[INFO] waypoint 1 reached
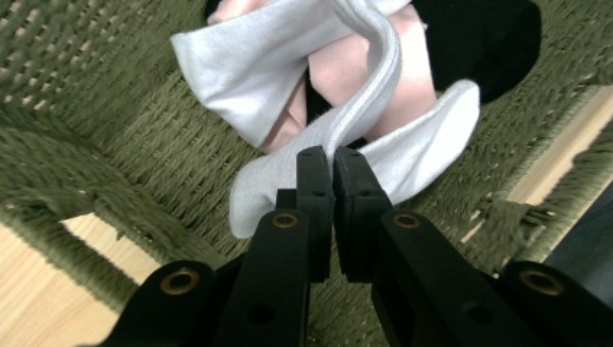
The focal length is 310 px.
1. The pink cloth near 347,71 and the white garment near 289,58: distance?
Just about 3.5 cm.
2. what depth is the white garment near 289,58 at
About 18.8 cm.
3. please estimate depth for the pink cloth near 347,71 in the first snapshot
I'd estimate 18.7 cm.
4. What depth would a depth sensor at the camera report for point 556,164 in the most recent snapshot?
Point 556,164 in the most recent snapshot sits about 24.6 cm away.
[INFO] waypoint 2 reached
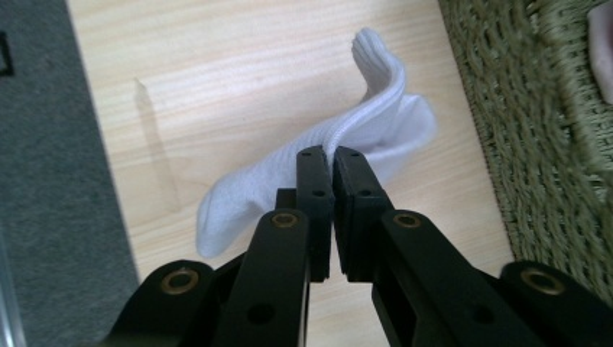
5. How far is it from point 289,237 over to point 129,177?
They're about 17.0 cm apart.
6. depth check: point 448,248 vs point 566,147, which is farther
Point 566,147, I'd say.
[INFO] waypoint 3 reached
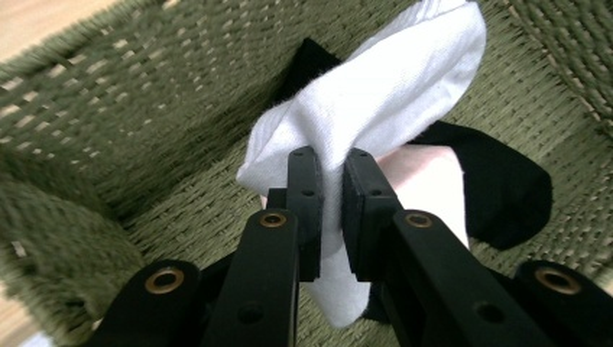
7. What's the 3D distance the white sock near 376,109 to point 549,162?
About 24.1 cm apart.
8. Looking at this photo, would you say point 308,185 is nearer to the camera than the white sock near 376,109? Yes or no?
yes
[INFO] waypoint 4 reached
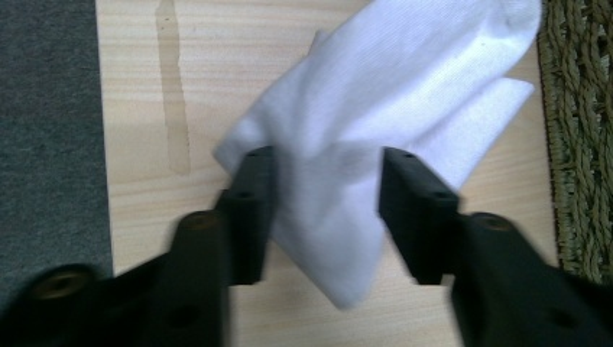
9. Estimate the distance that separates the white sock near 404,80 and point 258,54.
The distance is about 7.5 cm.
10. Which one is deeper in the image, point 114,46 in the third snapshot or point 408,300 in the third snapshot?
Looks like point 114,46 in the third snapshot.
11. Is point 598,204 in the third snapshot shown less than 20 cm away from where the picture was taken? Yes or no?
no
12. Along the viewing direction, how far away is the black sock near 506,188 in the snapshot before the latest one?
Looks like 25.3 cm.
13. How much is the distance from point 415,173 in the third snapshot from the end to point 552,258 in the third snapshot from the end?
Roughly 8.8 cm.
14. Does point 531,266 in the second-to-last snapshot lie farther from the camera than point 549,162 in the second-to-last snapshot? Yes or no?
no
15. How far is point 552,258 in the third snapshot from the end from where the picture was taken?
17.5 cm.
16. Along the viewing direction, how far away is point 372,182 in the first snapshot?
9.2 cm, roughly.
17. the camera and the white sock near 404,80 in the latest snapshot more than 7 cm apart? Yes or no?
yes
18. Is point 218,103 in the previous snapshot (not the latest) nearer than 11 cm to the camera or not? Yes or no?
no
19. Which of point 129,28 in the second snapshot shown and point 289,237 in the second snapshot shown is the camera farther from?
Point 129,28 in the second snapshot shown.
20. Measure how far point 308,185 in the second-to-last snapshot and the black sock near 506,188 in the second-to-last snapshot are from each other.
Best guess: 23.0 cm.
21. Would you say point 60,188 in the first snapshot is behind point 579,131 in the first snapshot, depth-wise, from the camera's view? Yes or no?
no
